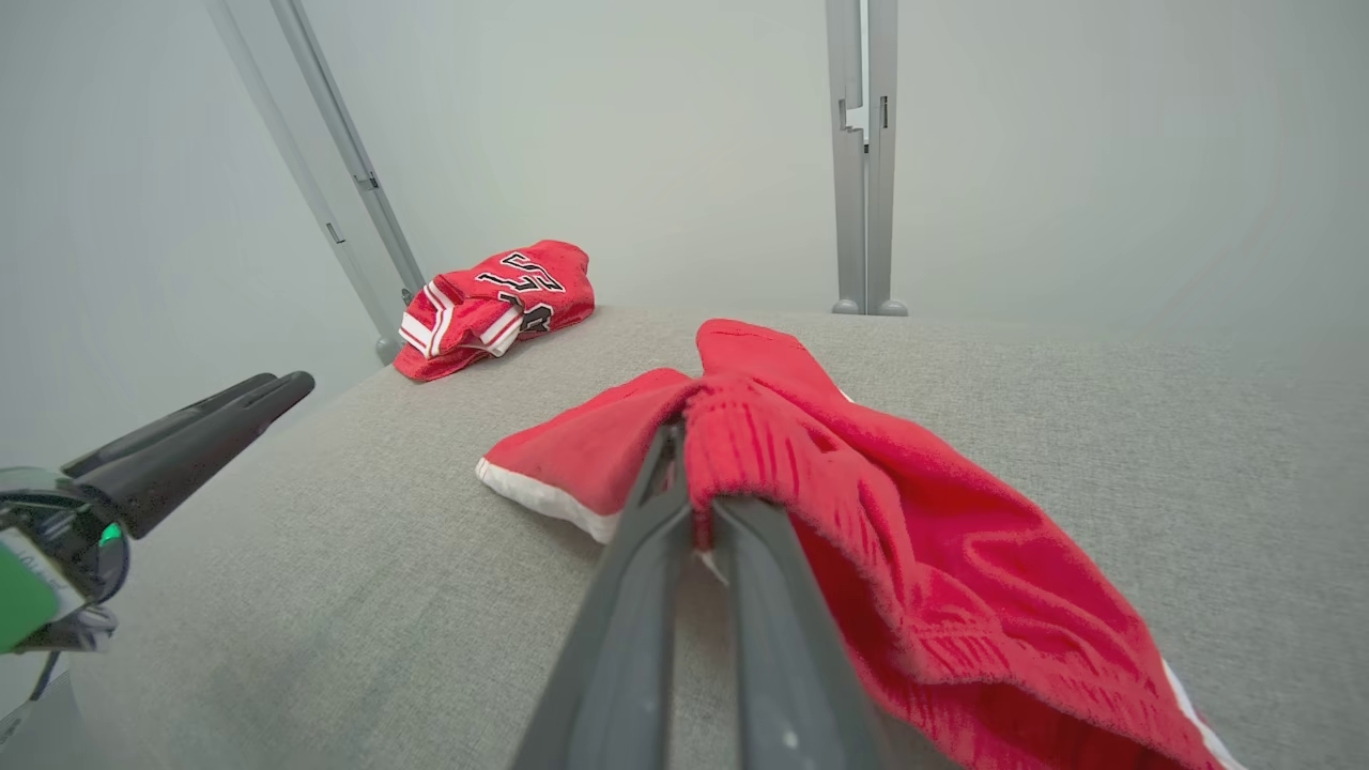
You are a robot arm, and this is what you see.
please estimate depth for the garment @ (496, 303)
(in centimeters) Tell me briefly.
Around 50.2cm.
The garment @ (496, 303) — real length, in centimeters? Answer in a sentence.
It's about 20.1cm long.
